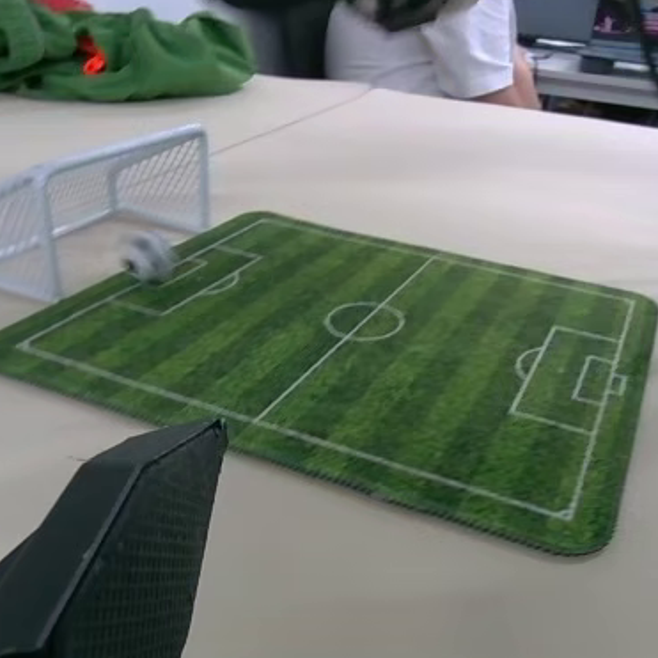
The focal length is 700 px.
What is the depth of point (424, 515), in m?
0.197
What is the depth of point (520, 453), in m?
0.223
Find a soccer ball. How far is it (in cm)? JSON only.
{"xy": [148, 254], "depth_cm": 31.3}
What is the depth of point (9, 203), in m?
0.274
